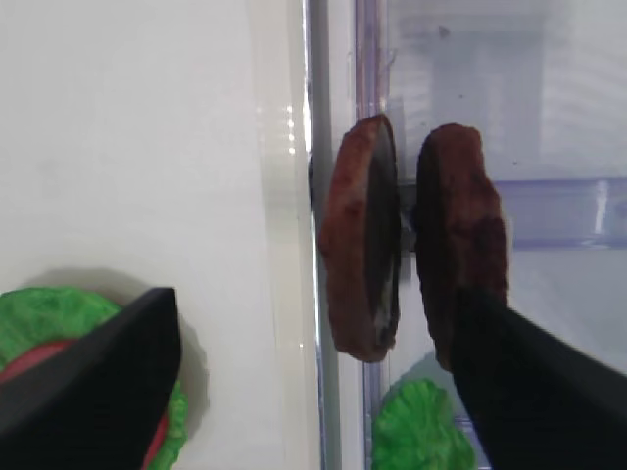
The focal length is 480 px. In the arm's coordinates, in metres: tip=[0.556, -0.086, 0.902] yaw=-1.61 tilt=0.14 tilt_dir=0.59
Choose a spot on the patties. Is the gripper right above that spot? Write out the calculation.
Patties: pixel (360, 249)
Spot straight below the gripper: (320, 282)
Offset right in the picture ≈ 0.012 m
Offset up in the picture ≈ 0.012 m
Picture right, in the arm's axes = (cos(yaw), sin(yaw)) = (cos(-1.61), sin(-1.61)) = (-0.039, -0.999)
Picture up, in the arm's axes = (-sin(yaw), cos(yaw)) = (0.999, -0.039)
Move = offset right * picture right + offset up * picture up = 0.012 * (-0.039, -0.999) + 0.012 * (0.999, -0.039) = (0.012, -0.012) m
New position = tip + move = (0.556, -0.086) + (0.012, -0.012) = (0.568, -0.098) m
Distance to move = sqrt(0.012^2 + (-0.012)^2) = 0.017 m
Lined up (within 0.02 m)? 0.017 < 0.02, so yes
